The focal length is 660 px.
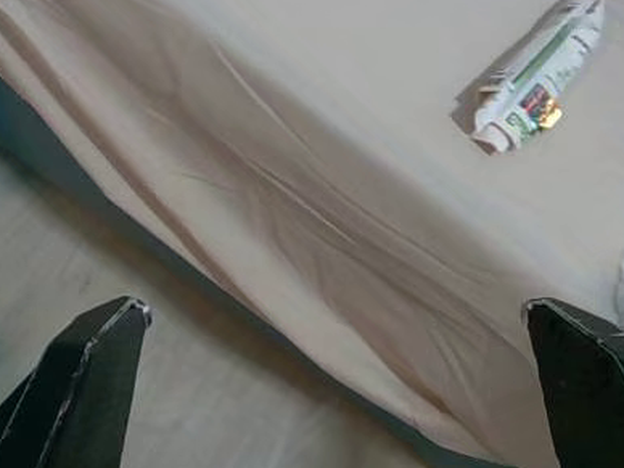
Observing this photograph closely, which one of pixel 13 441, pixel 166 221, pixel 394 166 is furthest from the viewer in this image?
pixel 166 221

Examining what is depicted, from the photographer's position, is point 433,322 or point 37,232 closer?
point 433,322

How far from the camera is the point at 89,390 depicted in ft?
0.279

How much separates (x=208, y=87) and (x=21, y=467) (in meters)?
0.336

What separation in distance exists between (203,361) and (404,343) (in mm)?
324

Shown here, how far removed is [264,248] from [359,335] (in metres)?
0.097

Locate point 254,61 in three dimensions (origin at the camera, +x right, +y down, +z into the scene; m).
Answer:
(-0.033, -0.098, 0.365)

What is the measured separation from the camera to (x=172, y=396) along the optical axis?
0.702m

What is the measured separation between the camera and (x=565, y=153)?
15.90 inches

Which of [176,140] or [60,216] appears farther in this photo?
[60,216]

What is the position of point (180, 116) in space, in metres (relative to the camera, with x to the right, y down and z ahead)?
(-0.085, -0.076, 0.413)

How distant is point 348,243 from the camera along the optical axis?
42.0 cm

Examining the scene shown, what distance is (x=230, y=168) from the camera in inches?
16.75

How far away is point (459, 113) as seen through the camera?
1.281 ft

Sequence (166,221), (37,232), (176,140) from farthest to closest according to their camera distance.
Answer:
(37,232) → (166,221) → (176,140)

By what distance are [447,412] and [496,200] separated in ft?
0.650

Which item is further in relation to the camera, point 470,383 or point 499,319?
point 470,383

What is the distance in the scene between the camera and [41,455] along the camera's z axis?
0.236 feet

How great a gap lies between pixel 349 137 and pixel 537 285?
0.135 m

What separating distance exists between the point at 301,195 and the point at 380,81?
85 mm

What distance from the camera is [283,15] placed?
1.247ft

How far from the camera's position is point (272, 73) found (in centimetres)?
36.5

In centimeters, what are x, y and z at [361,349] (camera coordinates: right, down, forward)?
(3.5, 8.6, 49.8)
